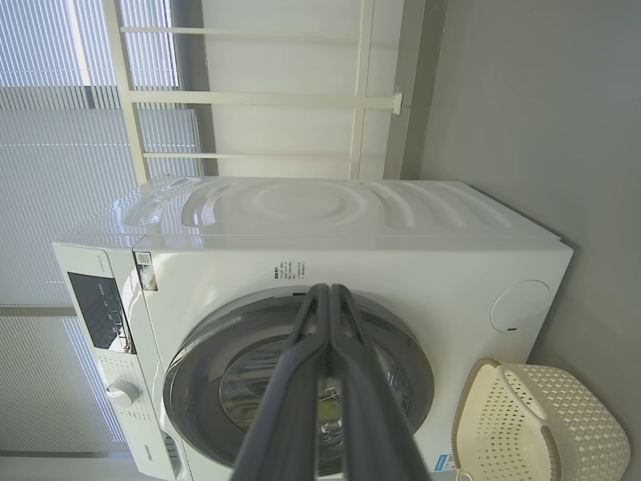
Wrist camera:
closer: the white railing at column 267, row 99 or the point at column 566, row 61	point at column 566, row 61
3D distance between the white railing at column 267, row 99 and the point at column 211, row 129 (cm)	23.0
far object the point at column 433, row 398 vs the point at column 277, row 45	point at column 277, row 45
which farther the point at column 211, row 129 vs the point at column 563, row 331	point at column 211, row 129
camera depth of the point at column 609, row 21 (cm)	44.4
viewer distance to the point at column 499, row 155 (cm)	73.5
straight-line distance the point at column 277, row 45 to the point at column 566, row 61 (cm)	86.1
